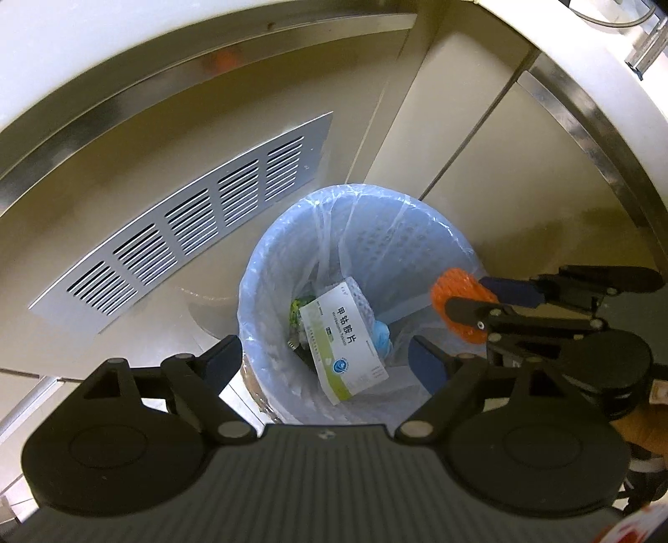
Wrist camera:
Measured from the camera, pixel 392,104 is 25 centimetres away.
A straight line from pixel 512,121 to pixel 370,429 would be 24 centimetres long.
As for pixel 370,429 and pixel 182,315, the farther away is pixel 182,315.
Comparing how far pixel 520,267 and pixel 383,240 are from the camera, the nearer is pixel 520,267.
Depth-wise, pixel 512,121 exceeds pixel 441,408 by 12 centimetres.
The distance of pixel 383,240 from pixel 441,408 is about 30 centimetres.
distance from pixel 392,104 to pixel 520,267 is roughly 20 centimetres
